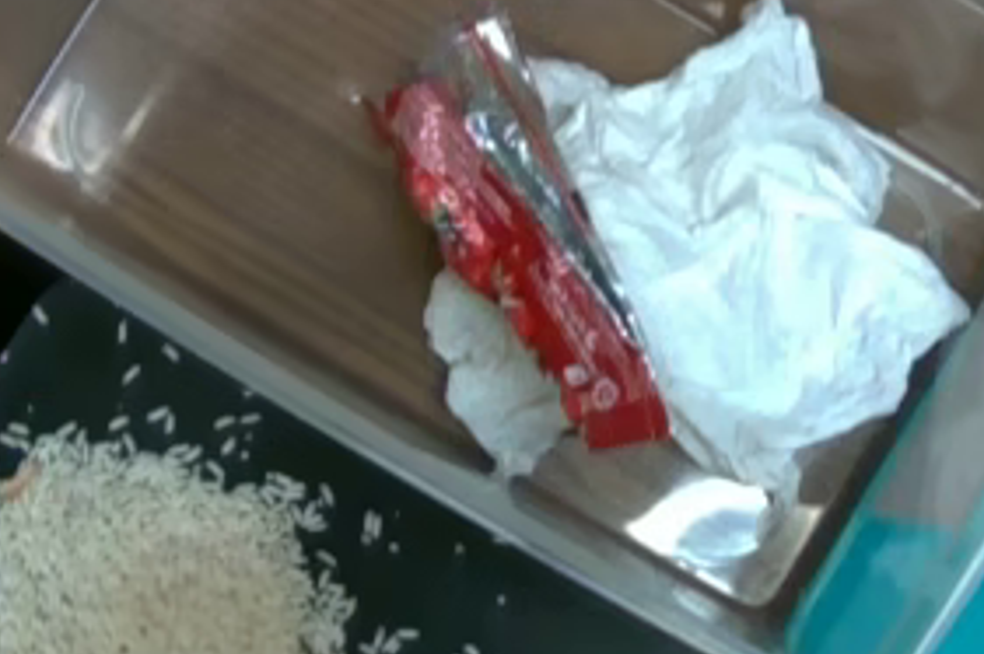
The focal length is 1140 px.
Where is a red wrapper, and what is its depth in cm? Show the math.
Location: (463, 113)
Edge pixels: (435, 57), (601, 450)
Size in the image = √((601 − 435)² + (450 − 57)²) = 427 px
Actual size ≈ 12.1 cm
Depth = focal length × actual size ÷ size in the image = 1140 × 12.1 ÷ 427 = 32.3 cm
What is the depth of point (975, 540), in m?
0.276
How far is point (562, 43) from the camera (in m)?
0.378
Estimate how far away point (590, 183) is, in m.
0.331
